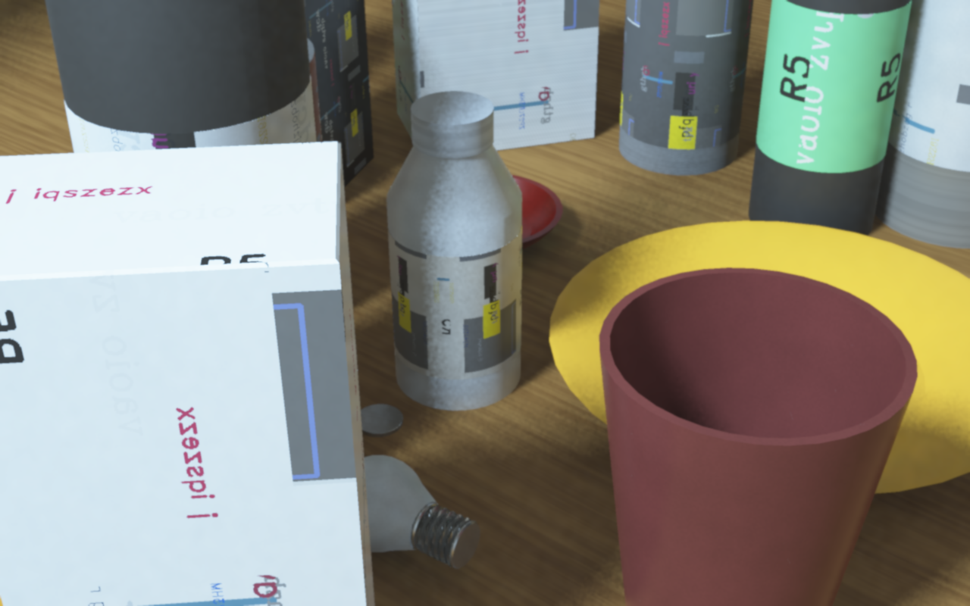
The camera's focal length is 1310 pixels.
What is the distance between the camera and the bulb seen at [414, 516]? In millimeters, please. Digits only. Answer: 428
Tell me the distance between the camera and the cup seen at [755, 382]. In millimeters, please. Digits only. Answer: 413
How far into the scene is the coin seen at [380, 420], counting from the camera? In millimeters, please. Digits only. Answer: 507
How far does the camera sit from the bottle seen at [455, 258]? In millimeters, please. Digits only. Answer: 478
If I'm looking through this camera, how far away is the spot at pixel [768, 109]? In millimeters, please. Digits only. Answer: 605
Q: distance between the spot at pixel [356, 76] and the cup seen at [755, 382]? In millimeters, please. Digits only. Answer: 324
